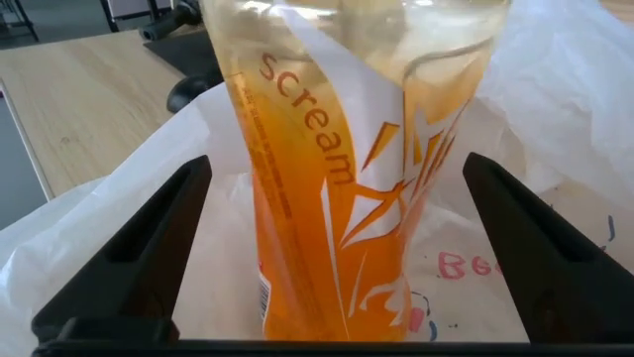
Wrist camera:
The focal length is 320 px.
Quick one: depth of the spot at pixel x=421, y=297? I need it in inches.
6.4 in
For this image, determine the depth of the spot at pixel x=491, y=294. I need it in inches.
6.5 in
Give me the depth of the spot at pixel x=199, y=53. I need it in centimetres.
49.4 cm
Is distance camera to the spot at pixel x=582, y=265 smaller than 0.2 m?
yes
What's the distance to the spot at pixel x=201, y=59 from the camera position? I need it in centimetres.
47.1 cm
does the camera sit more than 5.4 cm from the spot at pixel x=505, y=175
yes
